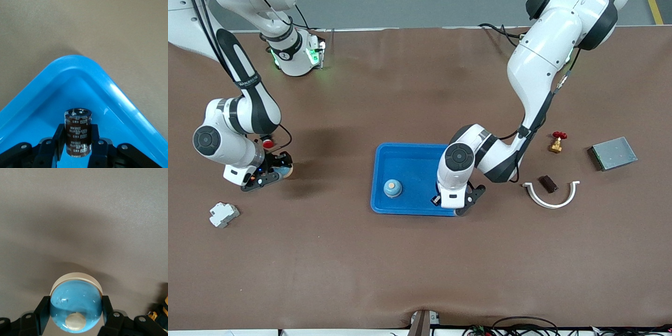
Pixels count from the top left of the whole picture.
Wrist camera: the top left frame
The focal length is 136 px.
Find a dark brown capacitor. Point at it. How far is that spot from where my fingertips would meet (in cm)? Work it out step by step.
Where the fingertips would meet: pixel (78, 136), depth ≈ 16.4 cm
Dark brown capacitor: pixel (77, 131), depth ≈ 14.0 cm
Ahead = object depth - fingertip depth = 14.0 - 16.4 = -2.4 cm
Right of the fingertips ≈ 0.1 cm
Down from the fingertips ≈ -1.5 cm
Total distance = sqrt(ahead^2 + right^2 + down^2) = sqrt((-2.4)^2 + 0.1^2 + (-1.5)^2) = 2.8 cm
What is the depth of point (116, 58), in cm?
16.3
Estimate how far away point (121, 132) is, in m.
0.178
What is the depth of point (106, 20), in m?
0.156
